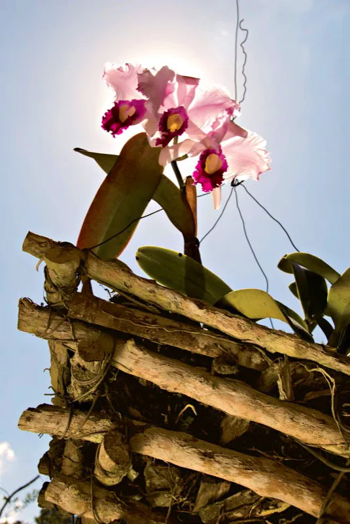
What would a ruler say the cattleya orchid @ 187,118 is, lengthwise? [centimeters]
20.3 cm end to end.
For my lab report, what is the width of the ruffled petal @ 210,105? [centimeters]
Roughly 5.0 cm.
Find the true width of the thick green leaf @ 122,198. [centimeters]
Roughly 5.5 cm.
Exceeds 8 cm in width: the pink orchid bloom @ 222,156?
yes
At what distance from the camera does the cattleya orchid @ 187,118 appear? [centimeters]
Close to 74.3 cm.
